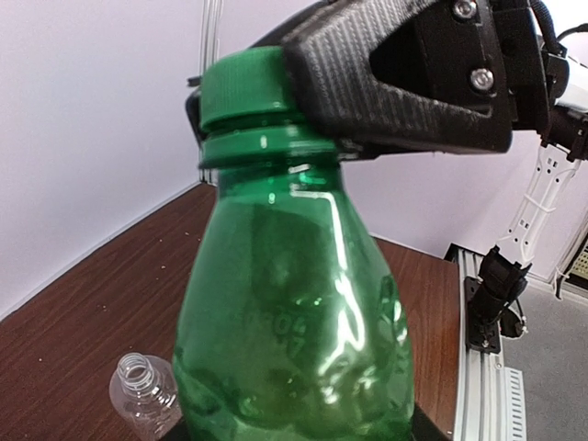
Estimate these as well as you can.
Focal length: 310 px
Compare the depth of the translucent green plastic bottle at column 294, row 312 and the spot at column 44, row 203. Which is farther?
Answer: The spot at column 44, row 203
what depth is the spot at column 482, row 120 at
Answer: 69 mm
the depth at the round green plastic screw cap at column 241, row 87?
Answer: 50 mm
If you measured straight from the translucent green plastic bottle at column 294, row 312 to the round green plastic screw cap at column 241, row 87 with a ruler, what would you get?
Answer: 40 mm
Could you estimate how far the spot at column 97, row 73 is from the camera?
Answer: 443 mm
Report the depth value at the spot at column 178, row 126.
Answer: 713 mm
